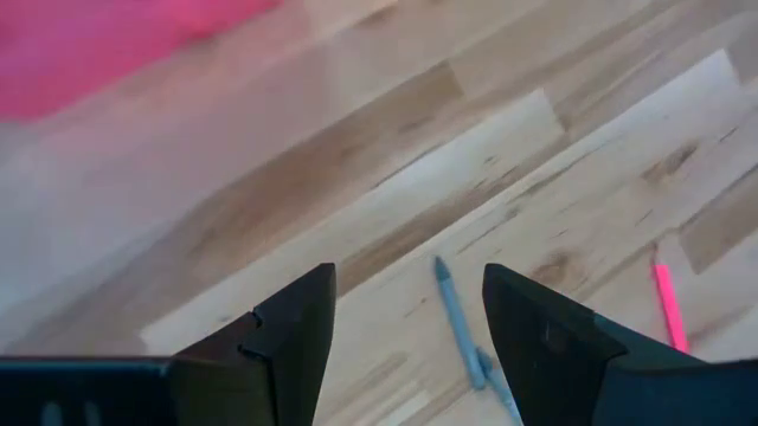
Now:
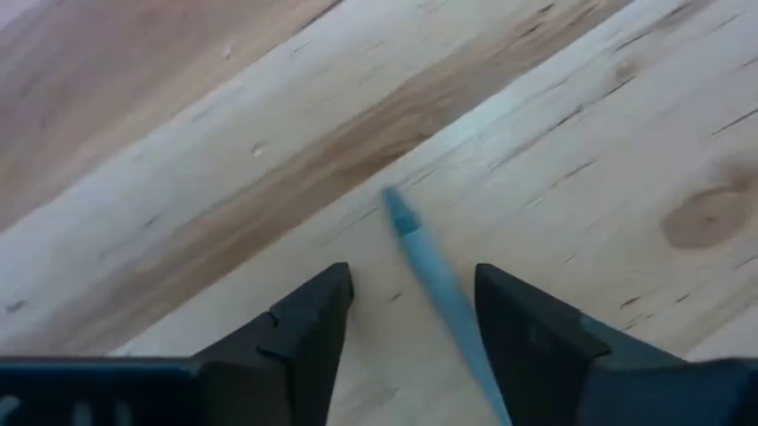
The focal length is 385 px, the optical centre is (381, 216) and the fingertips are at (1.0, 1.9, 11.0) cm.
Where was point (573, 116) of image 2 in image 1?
[492, 230]
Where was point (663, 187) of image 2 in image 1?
[528, 263]
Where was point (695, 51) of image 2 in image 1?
[542, 203]
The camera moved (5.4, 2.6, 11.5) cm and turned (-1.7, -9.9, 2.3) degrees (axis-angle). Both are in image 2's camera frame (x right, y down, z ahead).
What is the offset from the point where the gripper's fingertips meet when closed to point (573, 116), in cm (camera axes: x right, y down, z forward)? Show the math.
Same point in image 1: (492, 230)
Lens distortion: small
Without the rotation = (492, 230) rotated by (1.7, 9.9, -2.3) degrees = (569, 213)
Shift in y = 213 − 116 = 97 px
Pixels from centre = 213 − 216 = -3 px
Depth = (focal length × move down − pixels from centre × move ahead) ÷ shift = (385 × 2.6 − (-3) × 11.5) ÷ 97 = (1001 − (-34.5)) ÷ 97 = 1035.5 ÷ 97 = 10.7 cm
Right of the camera = (x − centre x) × depth ÷ focal length = (573 − 381) × 10.7 ÷ 385 = 5.3 cm
Down from the camera = (y − centre y) × depth ÷ focal length = (116 − 216) × 10.7 ÷ 385 = -2.8 cm
From the fingertips = (right, down, depth) − fingertips = (5.3, -2.8, 10.7) − (1.0, 1.9, 11.0) = (4.3, -4.7, -0.3) cm
Would the fingertips close on that exact spot? no
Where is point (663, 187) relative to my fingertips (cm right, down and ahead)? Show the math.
Same point in image 1: (528, 263)
Lens distortion: small
Without the rotation = (528, 263) rotated by (1.7, 9.9, -2.3) degrees = (612, 247)
Shift in y = 247 − 187 = 60 px
Pixels from centre = 247 − 216 = 31 px
Depth = (focal length × move down − pixels from centre × move ahead) ÷ shift = (385 × 2.6 − 31 × 11.5) ÷ 60 = (1001 − 356.5) ÷ 60 = 644.5 ÷ 60 = 10.7 cm
Right of the camera = (x − centre x) × depth ÷ focal length = (663 − 381) × 10.7 ÷ 385 = 7.8 cm
Down from the camera = (y − centre y) × depth ÷ focal length = (187 − 216) × 10.7 ÷ 385 = -0.8 cm
From the fingertips = (right, down, depth) − fingertips = (7.8, -0.8, 10.7) − (1.0, 1.9, 11.0) = (6.8, -2.7, -0.3) cm
Would the fingertips close on that exact spot? no
